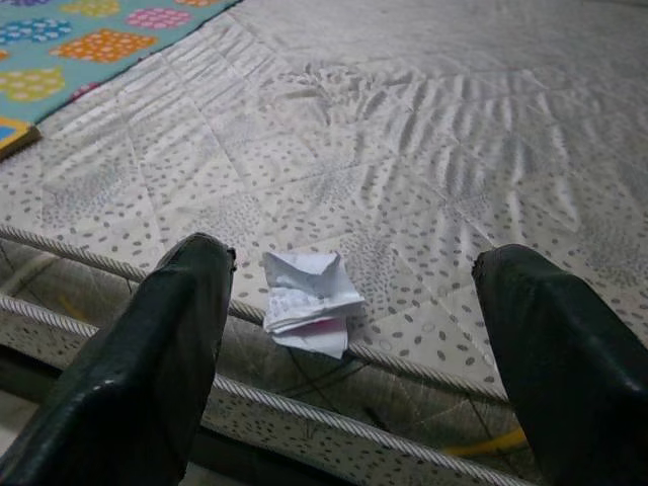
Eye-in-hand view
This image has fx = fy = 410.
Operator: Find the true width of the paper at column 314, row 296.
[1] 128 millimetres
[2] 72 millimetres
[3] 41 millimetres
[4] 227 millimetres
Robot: [2]
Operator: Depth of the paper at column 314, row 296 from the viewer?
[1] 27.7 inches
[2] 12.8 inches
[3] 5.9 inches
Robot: [2]
